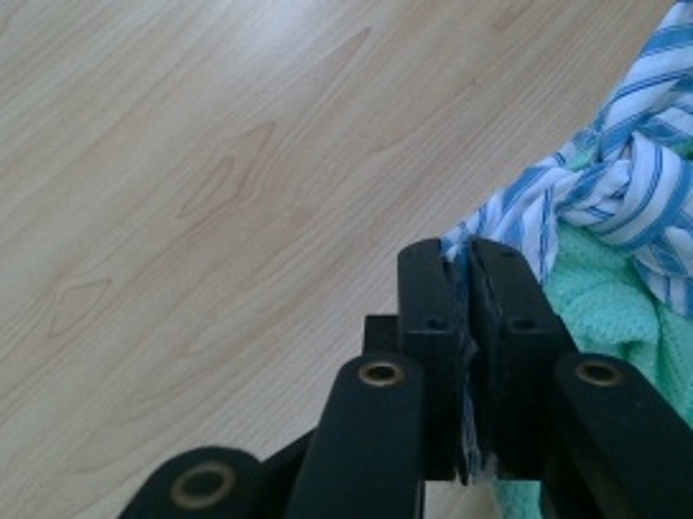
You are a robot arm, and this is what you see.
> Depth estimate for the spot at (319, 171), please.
24.6 cm
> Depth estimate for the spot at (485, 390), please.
8.0 cm
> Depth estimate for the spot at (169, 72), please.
28.3 cm
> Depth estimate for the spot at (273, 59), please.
27.7 cm
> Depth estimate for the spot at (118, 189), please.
25.7 cm
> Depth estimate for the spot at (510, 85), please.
25.0 cm
